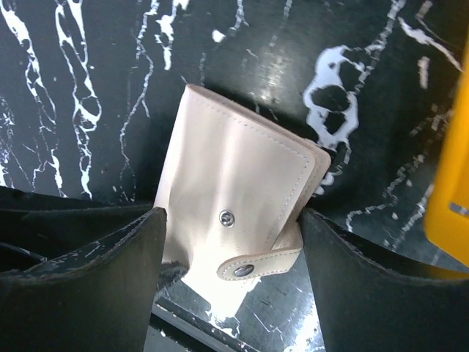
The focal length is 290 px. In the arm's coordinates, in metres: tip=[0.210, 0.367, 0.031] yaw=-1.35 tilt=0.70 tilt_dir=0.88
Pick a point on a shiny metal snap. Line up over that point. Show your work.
Shiny metal snap: pixel (243, 270)
Where the gripper would land: (234, 216)
Offset right in the picture ≈ 0.015 m
Offset up in the picture ≈ -0.014 m
Picture right, in the arm's axes = (cos(yaw), sin(yaw)) = (cos(-1.35), sin(-1.35)) = (0.219, -0.976)
Picture up, in the arm's axes = (-sin(yaw), cos(yaw)) = (0.976, 0.219)
Move = offset right × picture right + offset up × picture up = 0.015 × (0.219, -0.976) + (-0.014) × (0.976, 0.219) = (-0.010, -0.018) m
Goal = tip + move = (0.210, 0.367) + (-0.010, -0.018) = (0.200, 0.349) m
Distance to move = √((-0.010)² + (-0.018)²) = 0.021 m
Lined up before moving (within 0.02 m)? 0.021 ≥ 0.02, so no
